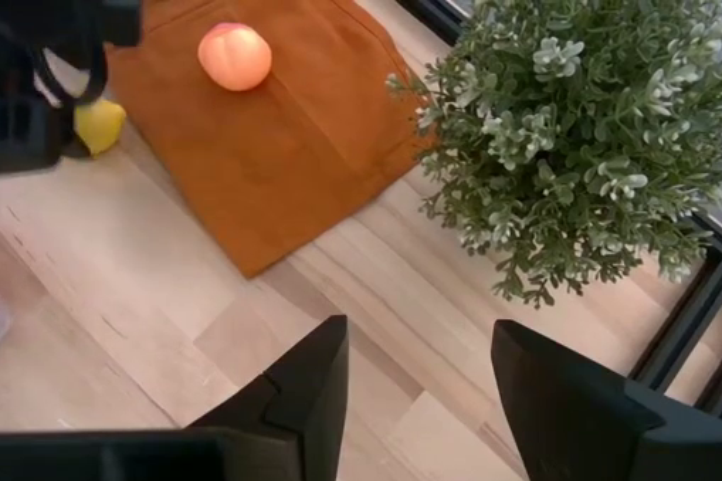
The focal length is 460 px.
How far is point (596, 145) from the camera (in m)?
0.219
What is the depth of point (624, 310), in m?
0.380
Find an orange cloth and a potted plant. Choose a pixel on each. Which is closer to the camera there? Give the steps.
Orange cloth: at (281, 153), depth ≈ 38.0 cm
Potted plant: at (590, 94), depth ≈ 20.9 cm
Depths: 20.9 < 38.0
Answer: potted plant
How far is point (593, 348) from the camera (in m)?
0.370
